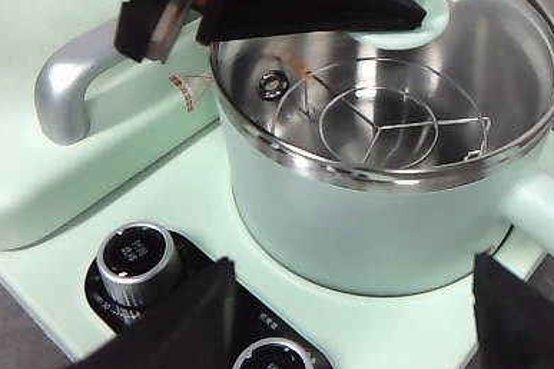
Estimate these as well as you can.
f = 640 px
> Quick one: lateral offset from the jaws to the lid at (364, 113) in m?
right by 0.006
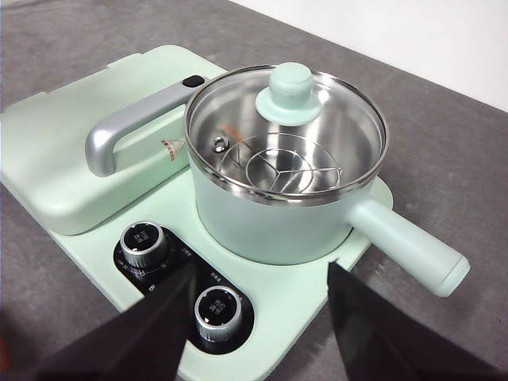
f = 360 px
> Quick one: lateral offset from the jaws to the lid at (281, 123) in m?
right by 0.014
